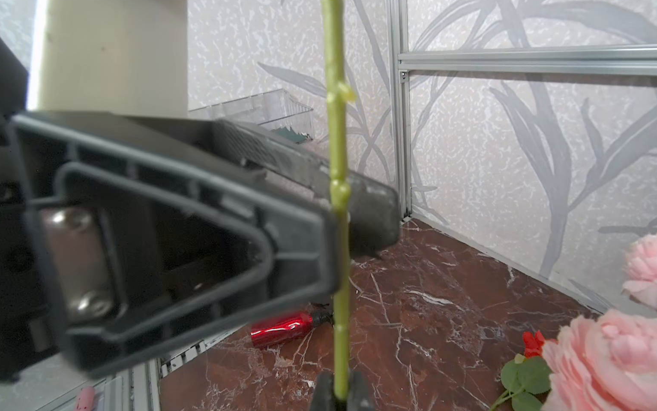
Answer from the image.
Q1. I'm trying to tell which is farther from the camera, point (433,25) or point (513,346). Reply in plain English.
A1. That would be point (433,25).

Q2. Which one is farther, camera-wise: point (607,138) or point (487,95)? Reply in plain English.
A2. I'd go with point (487,95).

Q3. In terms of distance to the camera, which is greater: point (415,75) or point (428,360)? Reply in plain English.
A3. Point (415,75), it's more distant.

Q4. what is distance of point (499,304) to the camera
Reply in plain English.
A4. That's 55.0cm.

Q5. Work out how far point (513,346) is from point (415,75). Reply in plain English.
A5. It comes to 57.4cm.

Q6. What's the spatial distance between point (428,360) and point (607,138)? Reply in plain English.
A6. I get 43.8cm.

